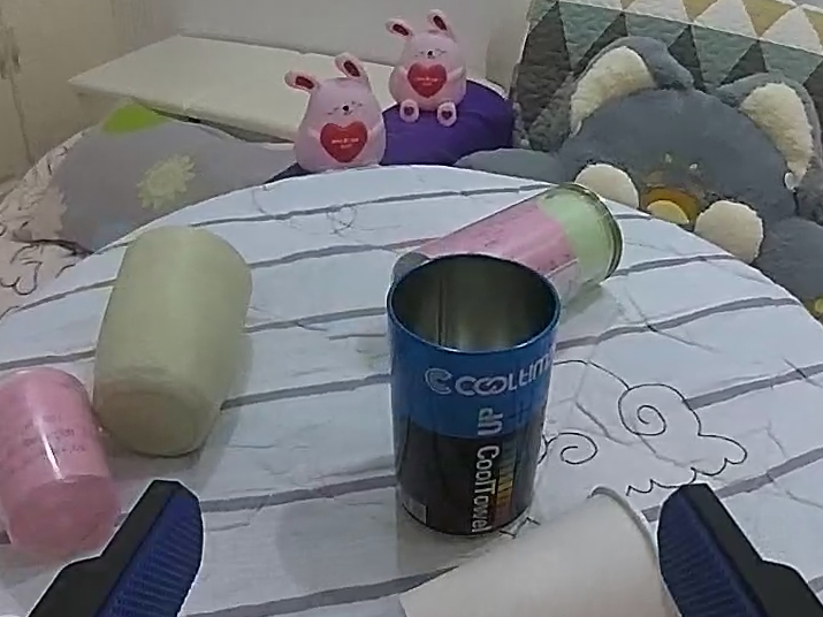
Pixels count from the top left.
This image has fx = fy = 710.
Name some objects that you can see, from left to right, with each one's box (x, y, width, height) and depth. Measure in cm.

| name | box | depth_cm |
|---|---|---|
| gray pillow | [25, 104, 266, 148] | 120.2 |
| pink rabbit toy | [285, 54, 102, 119] | 81.3 |
| blue pillow | [381, 81, 132, 84] | 104.3 |
| pink rabbit toy | [387, 10, 80, 117] | 98.6 |
| blue and black canister | [388, 256, 171, 280] | 29.5 |
| pink and green can | [395, 184, 228, 123] | 39.6 |

